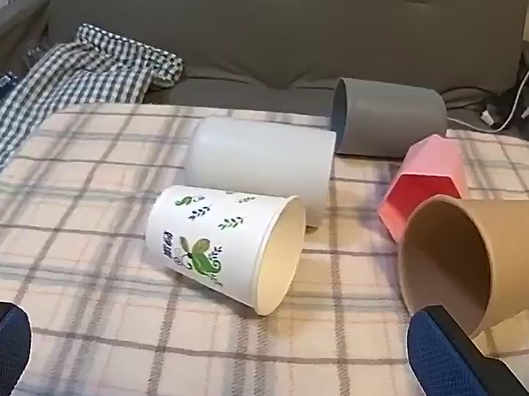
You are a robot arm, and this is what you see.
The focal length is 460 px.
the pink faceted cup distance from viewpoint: 11.5 inches
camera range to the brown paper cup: 8.0 inches
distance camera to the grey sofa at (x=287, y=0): 37.1 inches
